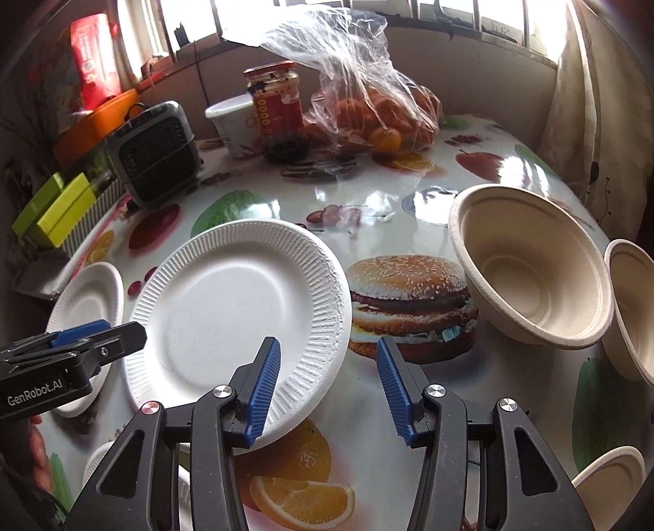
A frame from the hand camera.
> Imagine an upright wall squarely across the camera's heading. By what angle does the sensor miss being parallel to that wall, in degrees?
49 degrees
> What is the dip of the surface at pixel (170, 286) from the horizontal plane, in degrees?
24 degrees
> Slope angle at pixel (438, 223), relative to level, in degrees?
0 degrees
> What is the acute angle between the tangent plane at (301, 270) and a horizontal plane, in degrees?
28 degrees
